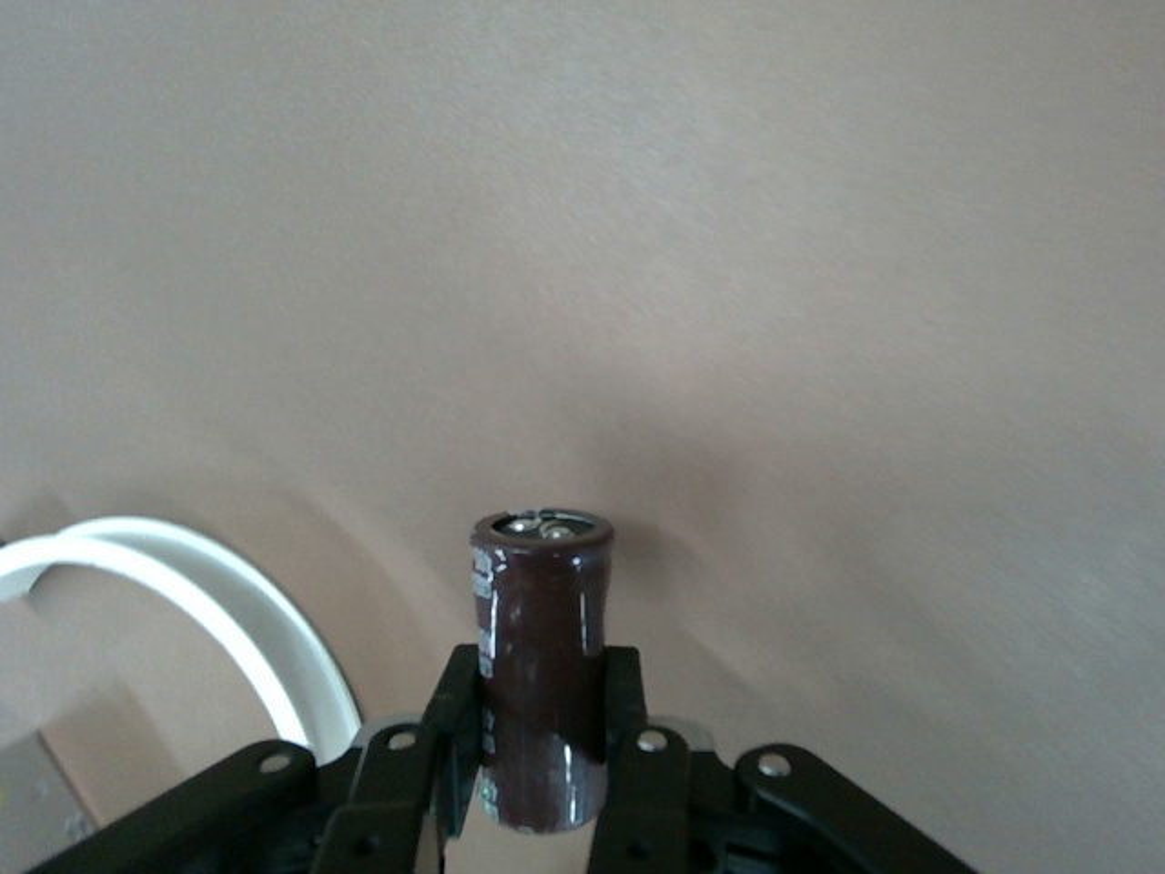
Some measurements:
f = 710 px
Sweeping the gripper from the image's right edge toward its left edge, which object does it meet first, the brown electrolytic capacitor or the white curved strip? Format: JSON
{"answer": "the brown electrolytic capacitor"}
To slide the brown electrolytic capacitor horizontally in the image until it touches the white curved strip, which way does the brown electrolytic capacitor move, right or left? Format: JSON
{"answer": "left"}
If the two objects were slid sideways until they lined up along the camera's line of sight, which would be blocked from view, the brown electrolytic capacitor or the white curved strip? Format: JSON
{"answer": "the white curved strip"}
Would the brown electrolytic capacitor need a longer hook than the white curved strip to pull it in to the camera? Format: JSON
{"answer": "no"}
